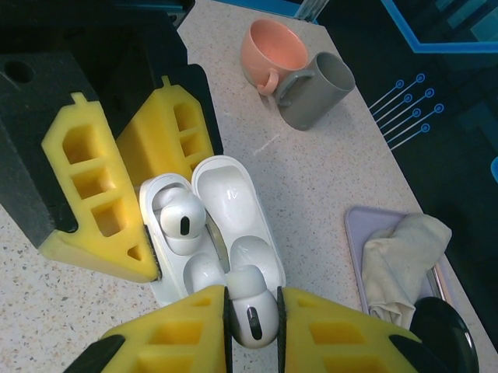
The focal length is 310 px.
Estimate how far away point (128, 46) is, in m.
0.10
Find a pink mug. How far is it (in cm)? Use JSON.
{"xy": [274, 52], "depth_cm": 56.0}
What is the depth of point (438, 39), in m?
0.57
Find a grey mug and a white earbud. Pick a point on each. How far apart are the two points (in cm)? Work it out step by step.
Grey mug: pixel (313, 89), depth ≈ 47.8 cm
White earbud: pixel (182, 217), depth ≈ 9.6 cm
Offset in the image plane ≈ 20.6 cm
Depth offset = 47.8 − 9.6 = 38.2 cm
Distance = √(offset in the image plane² + depth offset²) = √(20.6² + 38.2²) = 43.4 cm
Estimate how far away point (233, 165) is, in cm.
10.5
